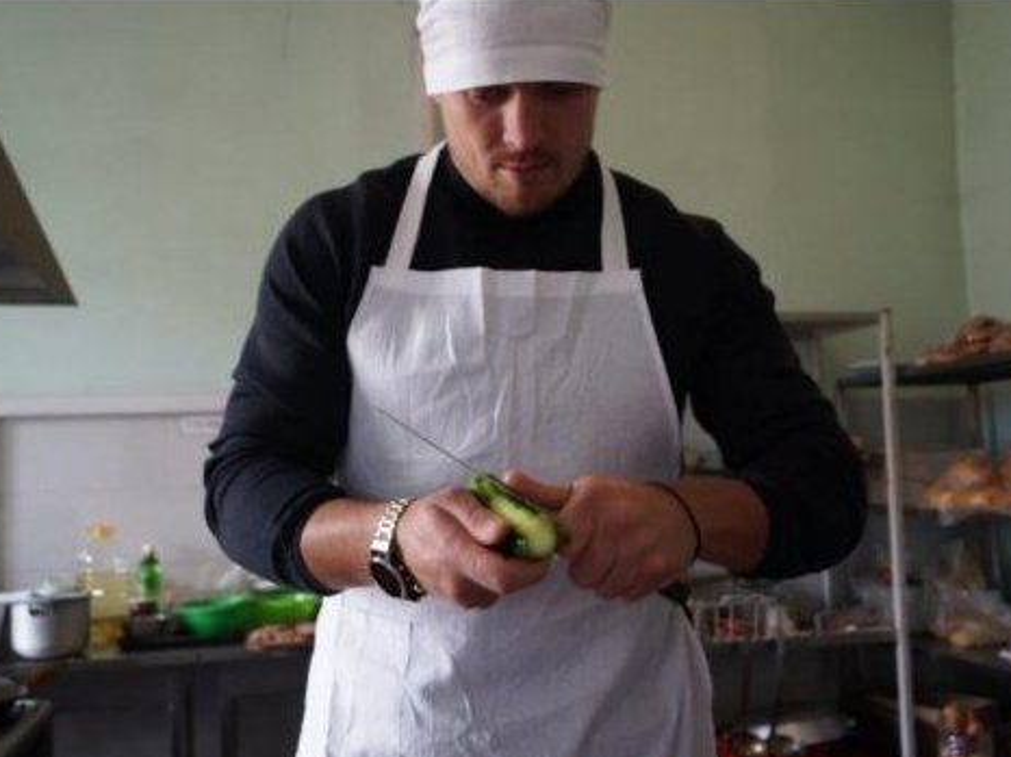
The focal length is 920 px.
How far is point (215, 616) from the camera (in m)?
2.28
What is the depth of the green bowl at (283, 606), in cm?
234.2
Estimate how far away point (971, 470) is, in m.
2.31
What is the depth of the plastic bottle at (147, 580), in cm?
238.2
